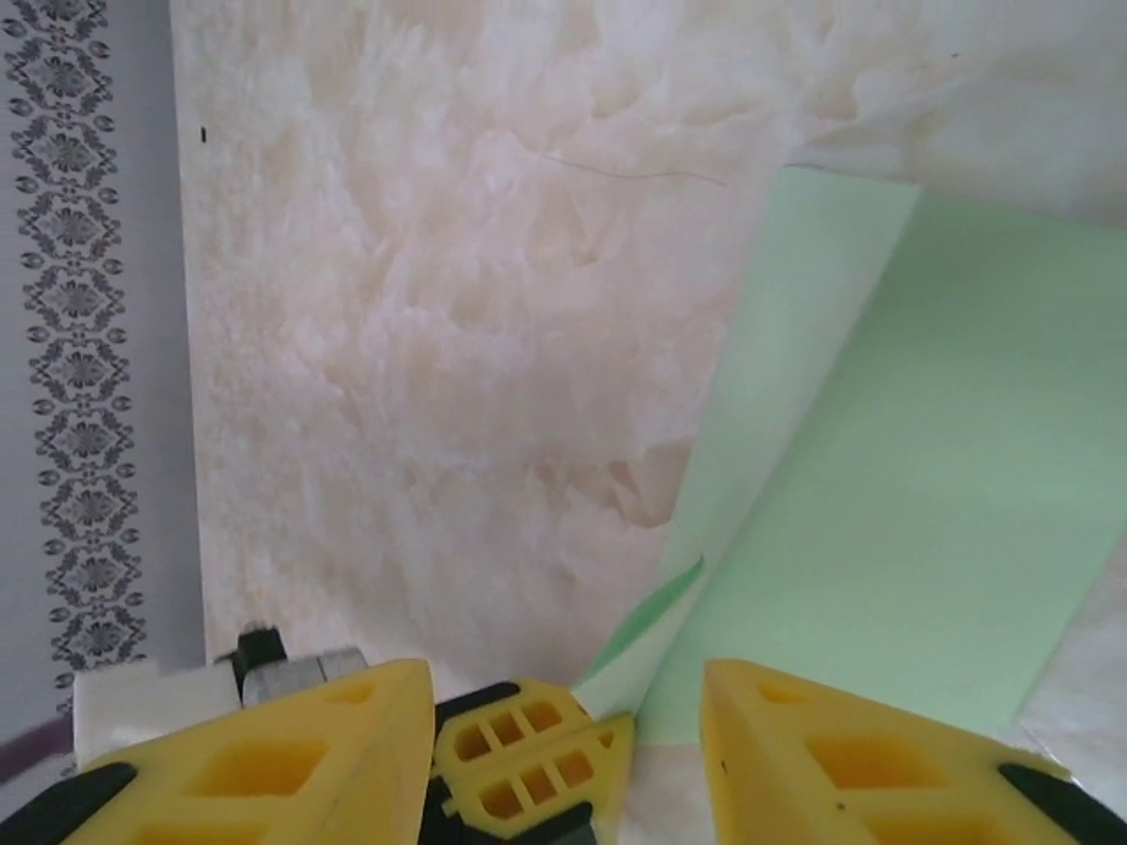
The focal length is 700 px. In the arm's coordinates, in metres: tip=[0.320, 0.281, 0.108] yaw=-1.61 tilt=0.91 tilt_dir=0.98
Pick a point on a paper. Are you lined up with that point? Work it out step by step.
Paper: at (925, 541)
Where the gripper would land, going straight down: (880, 571)
Gap right in the picture ≈ 0.010 m
Gap up in the picture ≈ 0.008 m
Picture right, in the arm's axes = (cos(yaw), sin(yaw)) = (cos(-1.61), sin(-1.61)) = (-0.039, -0.999)
Picture up, in the arm's axes = (-sin(yaw), cos(yaw)) = (0.999, -0.039)
Move = gap right × picture right + gap up × picture up = 0.010 × (-0.039, -0.999) + 0.008 × (0.999, -0.039) = (0.008, -0.010) m
Target = tip + move = (0.320, 0.281) + (0.008, -0.010) = (0.328, 0.271) m
Distance to move = √(0.008² + (-0.010)²) = 0.013 m
Lined up (within 0.02 m)? 0.013 < 0.02, so yes
